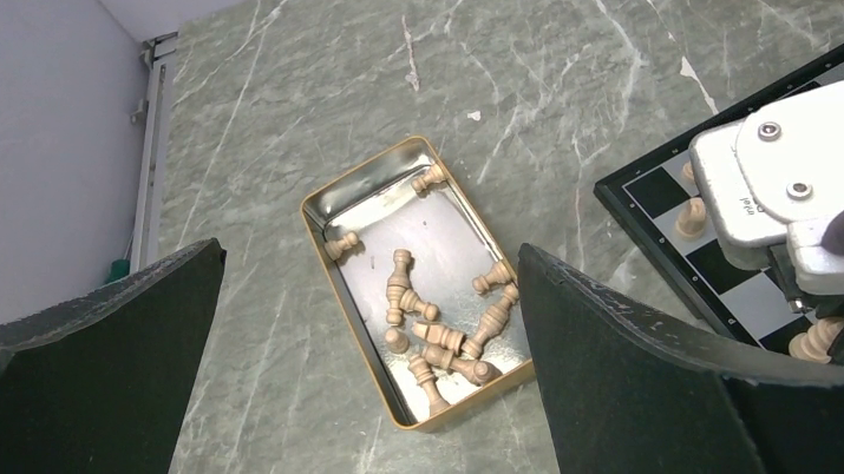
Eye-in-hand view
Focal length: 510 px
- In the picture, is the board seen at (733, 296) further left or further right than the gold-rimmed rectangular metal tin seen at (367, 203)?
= right
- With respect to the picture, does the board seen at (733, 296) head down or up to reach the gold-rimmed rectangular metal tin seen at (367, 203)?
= up
